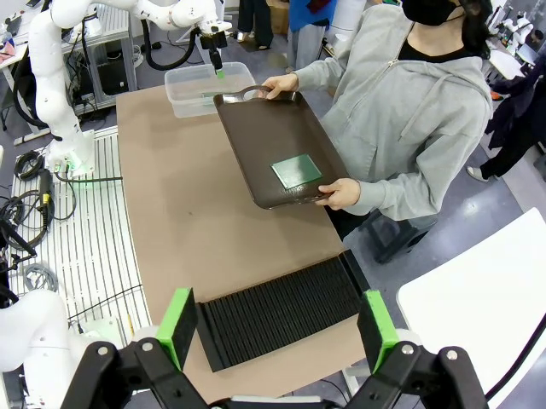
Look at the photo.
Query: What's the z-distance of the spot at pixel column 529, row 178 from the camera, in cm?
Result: 280.4 cm.
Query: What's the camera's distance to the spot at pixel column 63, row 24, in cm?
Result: 58.0 cm.
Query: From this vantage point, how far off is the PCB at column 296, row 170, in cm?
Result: 79.2 cm.
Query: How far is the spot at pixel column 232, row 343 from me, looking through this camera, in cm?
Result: 70.7 cm.
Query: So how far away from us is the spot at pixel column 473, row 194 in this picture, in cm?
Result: 241.9 cm.
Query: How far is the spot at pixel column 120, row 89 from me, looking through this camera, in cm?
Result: 203.0 cm.
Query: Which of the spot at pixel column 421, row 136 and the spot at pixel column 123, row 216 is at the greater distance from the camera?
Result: The spot at pixel column 123, row 216.
